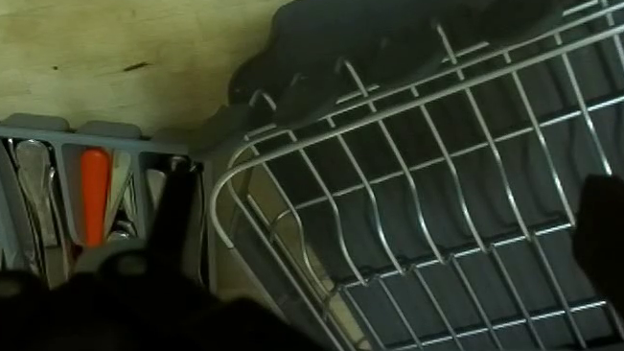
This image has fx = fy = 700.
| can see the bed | no |
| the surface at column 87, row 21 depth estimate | 51 centimetres |
